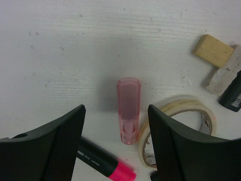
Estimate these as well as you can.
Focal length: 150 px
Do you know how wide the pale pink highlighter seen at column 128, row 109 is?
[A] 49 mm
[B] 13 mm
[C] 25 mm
C
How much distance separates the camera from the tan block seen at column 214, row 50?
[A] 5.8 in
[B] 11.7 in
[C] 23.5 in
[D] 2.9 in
A
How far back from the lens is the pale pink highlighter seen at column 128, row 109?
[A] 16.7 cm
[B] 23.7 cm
A
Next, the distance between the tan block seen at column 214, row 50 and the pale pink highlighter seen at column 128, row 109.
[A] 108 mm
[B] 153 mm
A
